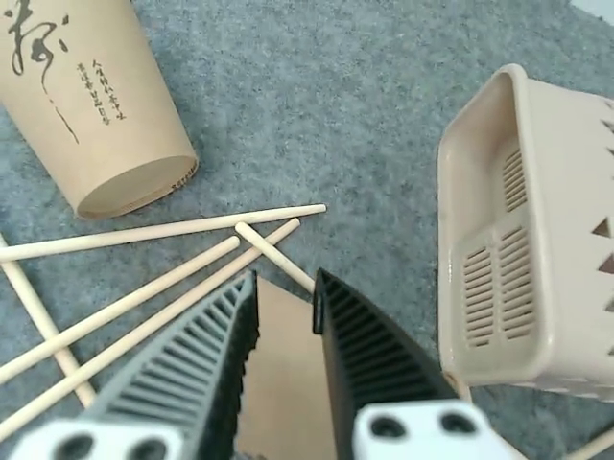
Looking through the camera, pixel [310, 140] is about 8.7 inches away.
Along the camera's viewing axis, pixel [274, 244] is 7.9 inches out.
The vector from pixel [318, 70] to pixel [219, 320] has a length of 6.6 inches.
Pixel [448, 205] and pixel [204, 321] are 6.2 inches apart.
